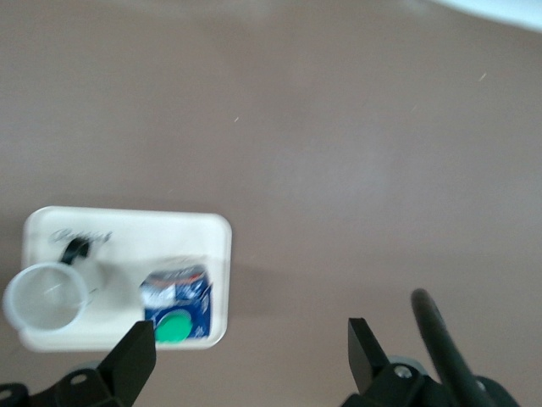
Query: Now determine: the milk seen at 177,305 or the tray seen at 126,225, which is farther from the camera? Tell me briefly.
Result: The tray, I'd say.
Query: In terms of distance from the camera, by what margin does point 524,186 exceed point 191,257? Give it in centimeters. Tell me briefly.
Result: 10.5 centimetres.
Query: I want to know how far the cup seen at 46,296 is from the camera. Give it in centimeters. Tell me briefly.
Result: 46.3 centimetres from the camera.
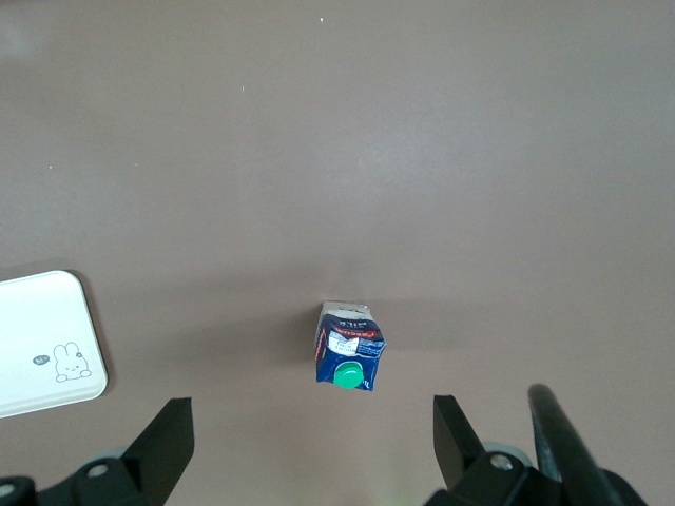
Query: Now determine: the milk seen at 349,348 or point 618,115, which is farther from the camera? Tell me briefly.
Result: Point 618,115, I'd say.
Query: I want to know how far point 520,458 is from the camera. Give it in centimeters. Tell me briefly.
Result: 11.0 centimetres from the camera.
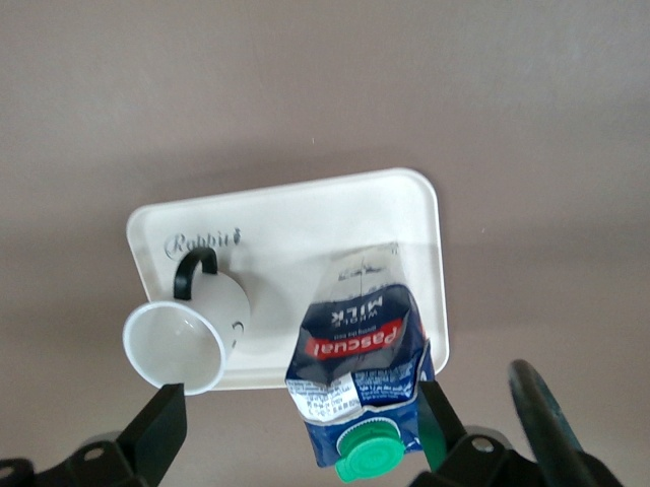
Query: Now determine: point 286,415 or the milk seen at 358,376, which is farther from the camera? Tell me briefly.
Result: Point 286,415, I'd say.
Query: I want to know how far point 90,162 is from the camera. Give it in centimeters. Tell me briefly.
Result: 38.8 centimetres from the camera.
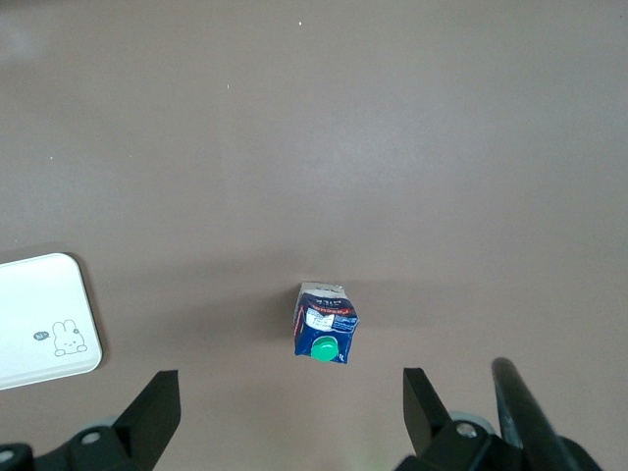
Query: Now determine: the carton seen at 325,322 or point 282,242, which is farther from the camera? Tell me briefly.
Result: Point 282,242, I'd say.
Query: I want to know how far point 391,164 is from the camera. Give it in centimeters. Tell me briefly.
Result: 64.7 centimetres from the camera.
